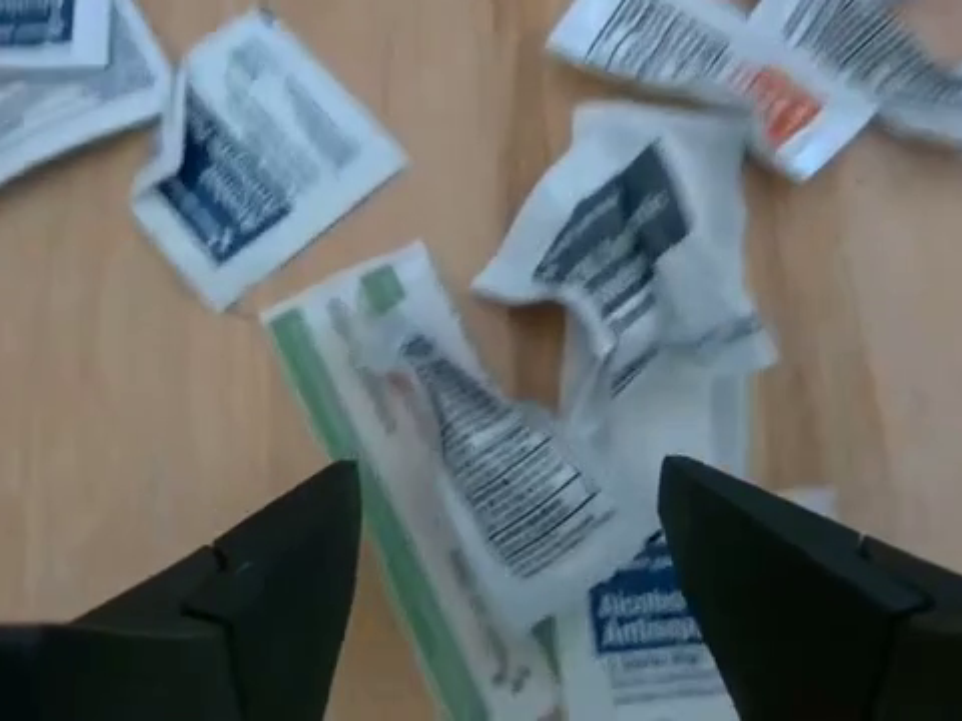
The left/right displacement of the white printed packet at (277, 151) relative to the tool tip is 4 centimetres left.
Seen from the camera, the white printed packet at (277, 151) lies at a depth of 13 centimetres.
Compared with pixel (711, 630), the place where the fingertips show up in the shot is higher.
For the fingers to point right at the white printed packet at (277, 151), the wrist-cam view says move up.
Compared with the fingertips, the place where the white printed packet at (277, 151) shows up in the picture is higher.
